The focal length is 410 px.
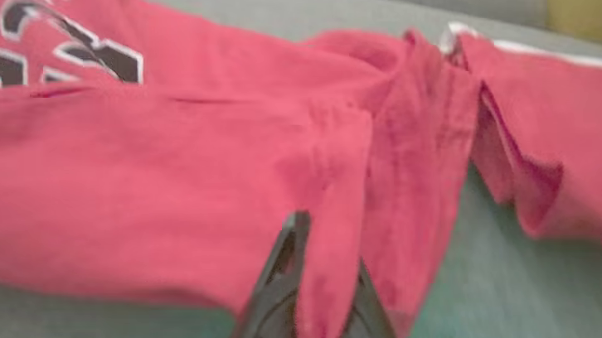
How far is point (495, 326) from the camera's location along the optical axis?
14.4 centimetres

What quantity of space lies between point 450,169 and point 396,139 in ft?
0.095

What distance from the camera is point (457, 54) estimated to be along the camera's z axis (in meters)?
0.206

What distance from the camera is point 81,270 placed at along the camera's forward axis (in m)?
0.109

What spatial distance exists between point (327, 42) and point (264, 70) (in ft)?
0.115

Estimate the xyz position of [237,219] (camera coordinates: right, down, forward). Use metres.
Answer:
(-0.018, 0.014, 0.117)

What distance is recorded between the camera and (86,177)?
0.408ft

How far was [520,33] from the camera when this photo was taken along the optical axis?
36.2 cm

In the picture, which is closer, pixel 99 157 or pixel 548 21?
pixel 99 157

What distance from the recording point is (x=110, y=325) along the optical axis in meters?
0.131

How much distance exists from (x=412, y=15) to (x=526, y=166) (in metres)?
0.222

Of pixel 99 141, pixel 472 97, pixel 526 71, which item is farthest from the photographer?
pixel 526 71

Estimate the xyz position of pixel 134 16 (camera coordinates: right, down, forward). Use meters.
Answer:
(-0.086, -0.079, 0.216)

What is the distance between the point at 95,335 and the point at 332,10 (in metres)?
0.264

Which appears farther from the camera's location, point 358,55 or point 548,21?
point 548,21

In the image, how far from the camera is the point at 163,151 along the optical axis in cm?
13.2

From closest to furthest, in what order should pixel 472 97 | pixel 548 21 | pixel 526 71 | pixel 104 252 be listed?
pixel 104 252 < pixel 472 97 < pixel 526 71 < pixel 548 21

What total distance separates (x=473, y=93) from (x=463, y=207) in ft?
0.162

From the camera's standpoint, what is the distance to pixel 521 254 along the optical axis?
0.165m

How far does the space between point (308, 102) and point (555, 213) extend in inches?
3.77

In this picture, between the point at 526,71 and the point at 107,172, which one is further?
the point at 526,71

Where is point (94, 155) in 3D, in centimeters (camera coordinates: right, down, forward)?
(-6.5, -0.4, 13.0)

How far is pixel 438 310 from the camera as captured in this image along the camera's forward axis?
146 millimetres
